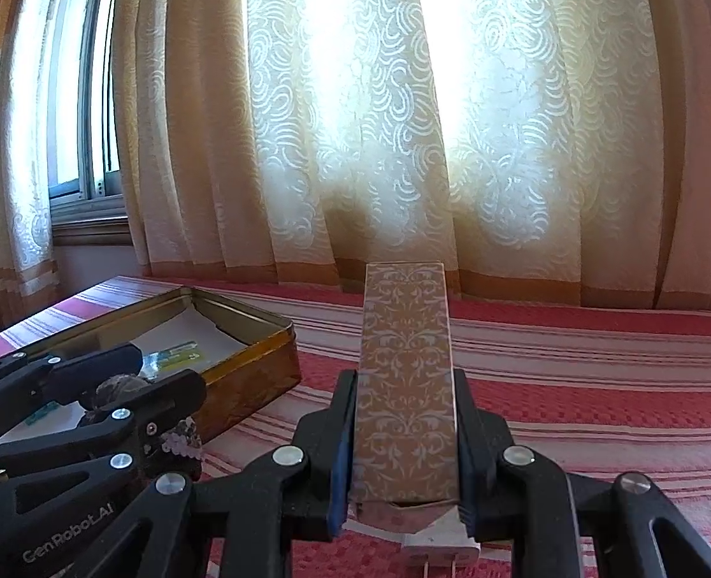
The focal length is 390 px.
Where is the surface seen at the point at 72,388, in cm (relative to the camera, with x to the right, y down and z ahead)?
(-13.2, 4.6, 14.2)

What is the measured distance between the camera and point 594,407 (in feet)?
0.821

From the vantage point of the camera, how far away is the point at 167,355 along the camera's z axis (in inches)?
12.38

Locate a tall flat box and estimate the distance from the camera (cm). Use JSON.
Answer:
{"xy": [406, 369], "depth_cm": 10.1}

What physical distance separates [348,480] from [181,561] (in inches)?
1.74

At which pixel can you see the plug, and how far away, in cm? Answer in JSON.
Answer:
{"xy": [441, 538], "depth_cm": 15.1}

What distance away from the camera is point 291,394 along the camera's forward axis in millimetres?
312

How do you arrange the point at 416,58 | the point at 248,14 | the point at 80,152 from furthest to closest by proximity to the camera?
the point at 80,152
the point at 248,14
the point at 416,58

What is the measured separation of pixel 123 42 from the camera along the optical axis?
512mm

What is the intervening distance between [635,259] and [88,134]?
3.863 feet

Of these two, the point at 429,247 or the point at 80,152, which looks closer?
the point at 429,247

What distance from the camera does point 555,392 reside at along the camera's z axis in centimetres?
27.8

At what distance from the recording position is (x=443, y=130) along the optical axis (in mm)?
428

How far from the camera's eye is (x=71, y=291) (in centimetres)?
86.7

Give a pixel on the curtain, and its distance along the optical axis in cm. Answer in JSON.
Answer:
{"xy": [394, 64], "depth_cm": 38.2}

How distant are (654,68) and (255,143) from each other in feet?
1.623

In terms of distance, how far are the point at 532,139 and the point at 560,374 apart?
247 mm

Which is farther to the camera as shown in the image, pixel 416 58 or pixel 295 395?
pixel 416 58

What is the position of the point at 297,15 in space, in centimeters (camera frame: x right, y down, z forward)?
(-8.7, -35.9, 42.3)

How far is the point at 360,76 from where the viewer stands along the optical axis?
42.2cm
